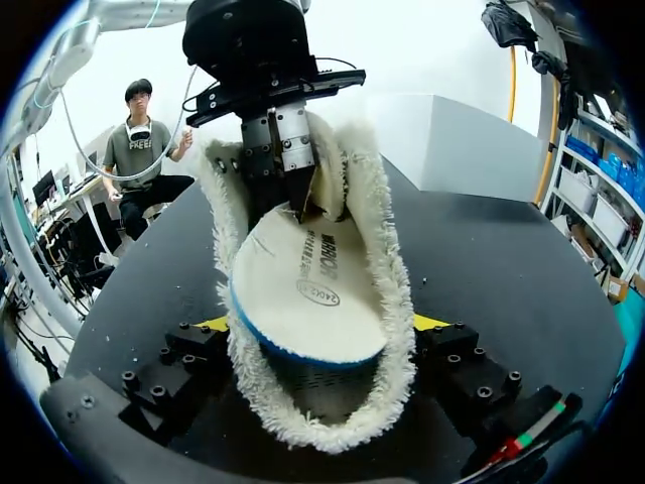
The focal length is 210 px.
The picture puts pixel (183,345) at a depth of 61 millimetres.
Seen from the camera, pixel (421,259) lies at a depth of 167 millimetres.
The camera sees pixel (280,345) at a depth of 62 millimetres.
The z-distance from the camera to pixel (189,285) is 140 millimetres.
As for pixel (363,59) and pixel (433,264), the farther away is pixel (363,59).
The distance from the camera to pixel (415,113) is 252 millimetres.
